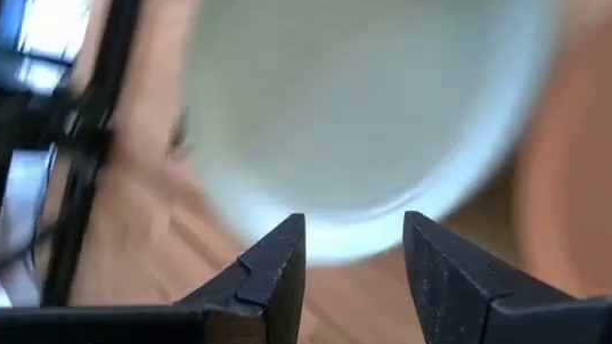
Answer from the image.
Q: the depth at point (114,271)?
(1) 65.2 cm
(2) 114.9 cm
A: 1
Q: How far does point (100,119) lie from the point of view of this shot?
(1) 103.4 cm
(2) 65.2 cm
(3) 41.1 cm
A: 2
Q: Between point (162,221) and point (517,256), which is nearer the lens?
(1) point (162,221)
(2) point (517,256)
A: 2
Q: depth of point (517,284)
(1) 11.9 cm
(2) 6.2 cm
A: 2
Q: Camera-to-point (132,8) range?
(1) 122.6 cm
(2) 60.6 cm
A: 2
Q: Could you tell me how far apart point (162,221) and point (143,42) really are?
(1) 13.9 cm
(2) 28.5 cm
A: 2
Q: How far away does point (143,42) sit from the point where this was shot?
(1) 28.1 cm
(2) 59.2 cm
(3) 13.3 cm
A: 2
Q: Give an estimate of the distance between point (100,119) and point (517,284).
(1) 40.4 cm
(2) 71.6 cm
(3) 22.7 cm
A: 2
